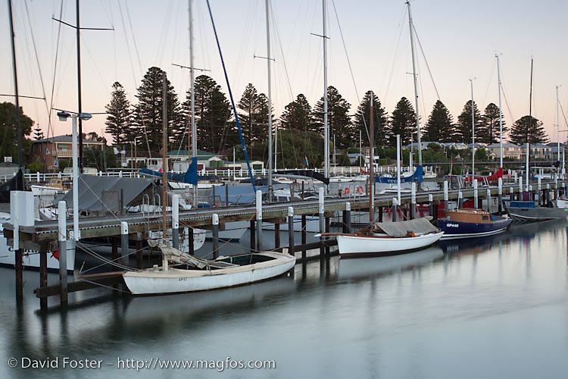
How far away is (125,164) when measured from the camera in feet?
238

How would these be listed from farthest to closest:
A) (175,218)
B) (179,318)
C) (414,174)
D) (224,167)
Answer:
1. (224,167)
2. (414,174)
3. (175,218)
4. (179,318)

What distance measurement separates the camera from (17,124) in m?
25.2

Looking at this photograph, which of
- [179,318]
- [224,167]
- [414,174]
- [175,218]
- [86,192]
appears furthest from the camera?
[224,167]

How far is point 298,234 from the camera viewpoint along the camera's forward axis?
44875 mm

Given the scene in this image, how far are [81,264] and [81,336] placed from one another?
13.3 meters

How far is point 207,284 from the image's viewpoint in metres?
22.2

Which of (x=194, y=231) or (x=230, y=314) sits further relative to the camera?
(x=194, y=231)

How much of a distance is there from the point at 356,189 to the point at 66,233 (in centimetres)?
3173

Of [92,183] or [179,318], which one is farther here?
[92,183]

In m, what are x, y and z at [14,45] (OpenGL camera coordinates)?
(-12.01, 6.42, -25.94)

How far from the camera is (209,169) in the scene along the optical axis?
6431cm

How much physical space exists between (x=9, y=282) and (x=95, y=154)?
45.1 meters

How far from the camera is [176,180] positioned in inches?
1270

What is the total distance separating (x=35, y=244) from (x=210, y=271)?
6276mm

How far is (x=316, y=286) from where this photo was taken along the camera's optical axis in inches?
973

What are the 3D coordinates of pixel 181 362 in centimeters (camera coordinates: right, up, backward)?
(-280, -472, -1591)

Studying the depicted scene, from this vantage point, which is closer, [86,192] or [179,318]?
[179,318]

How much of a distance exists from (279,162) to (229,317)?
59099 mm

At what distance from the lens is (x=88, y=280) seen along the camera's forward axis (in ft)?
70.3

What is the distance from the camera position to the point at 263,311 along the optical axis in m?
20.7

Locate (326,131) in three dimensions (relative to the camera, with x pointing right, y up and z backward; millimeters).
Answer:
(2771, 3752, -37750)

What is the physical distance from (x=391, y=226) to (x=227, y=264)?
11747 millimetres
